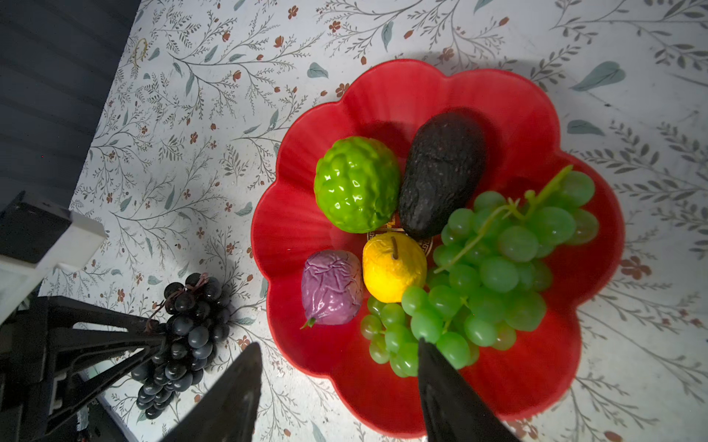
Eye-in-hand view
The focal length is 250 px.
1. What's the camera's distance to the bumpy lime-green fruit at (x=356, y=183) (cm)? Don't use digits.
Eighteen centimetres
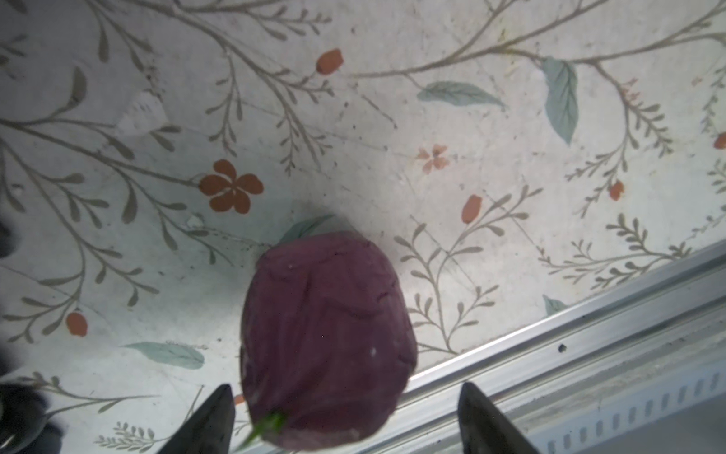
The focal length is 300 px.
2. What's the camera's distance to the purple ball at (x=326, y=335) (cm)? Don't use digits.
Seven centimetres
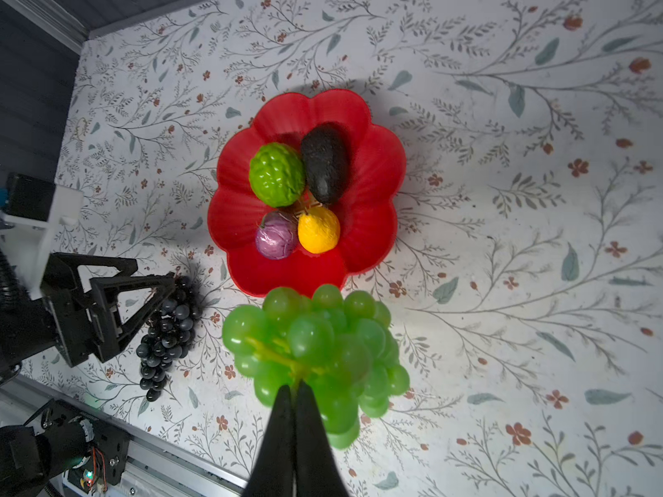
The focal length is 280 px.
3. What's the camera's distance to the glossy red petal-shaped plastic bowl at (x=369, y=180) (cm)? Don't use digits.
Thirty-five centimetres
